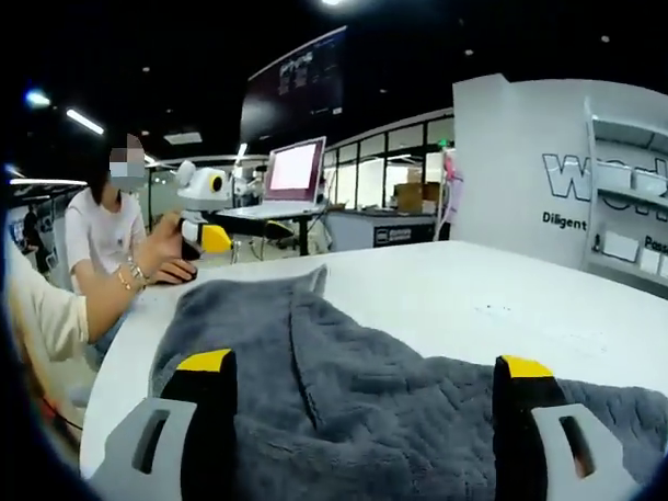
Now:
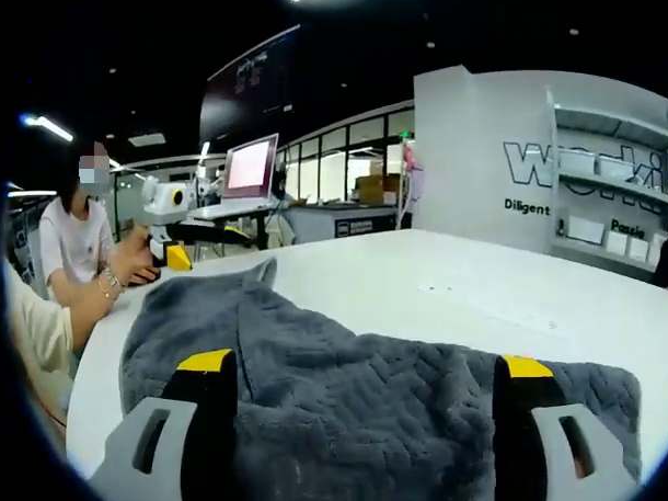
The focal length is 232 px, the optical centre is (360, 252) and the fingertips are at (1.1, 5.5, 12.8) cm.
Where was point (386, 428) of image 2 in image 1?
[463, 458]
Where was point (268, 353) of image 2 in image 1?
[333, 377]
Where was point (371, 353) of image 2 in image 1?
[440, 377]
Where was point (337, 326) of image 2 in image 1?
[405, 347]
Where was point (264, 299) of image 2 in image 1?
[321, 313]
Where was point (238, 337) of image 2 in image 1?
[294, 356]
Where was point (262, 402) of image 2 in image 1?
[330, 436]
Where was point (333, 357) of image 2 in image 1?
[403, 383]
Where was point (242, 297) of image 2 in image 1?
[295, 309]
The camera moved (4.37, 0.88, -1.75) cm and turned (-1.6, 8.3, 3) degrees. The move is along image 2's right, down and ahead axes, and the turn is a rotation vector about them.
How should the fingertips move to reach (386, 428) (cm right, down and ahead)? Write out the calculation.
Match in image 1: (463, 458)
Lens distortion: too large to triangulate
Estimated depth ≈ 13.6 cm
Right of the camera ≈ 1.9 cm
Down from the camera ≈ 13.1 cm
Offset = (right, down, depth) − fingertips = (1.9, 13.1, 13.6) − (1.1, 5.5, 12.8) = (0.8, 7.6, 0.8) cm
Would the fingertips close on that exact spot? no
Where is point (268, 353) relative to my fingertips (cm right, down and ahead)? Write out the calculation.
Match in image 1: (333, 377)
Lens distortion: too large to triangulate
Estimated depth ≈ 19.7 cm
Right of the camera ≈ -8.9 cm
Down from the camera ≈ 9.8 cm
Offset = (right, down, depth) − fingertips = (-8.9, 9.8, 19.7) − (1.1, 5.5, 12.8) = (-10.0, 4.3, 6.9) cm
Would the fingertips close on that exact spot? no
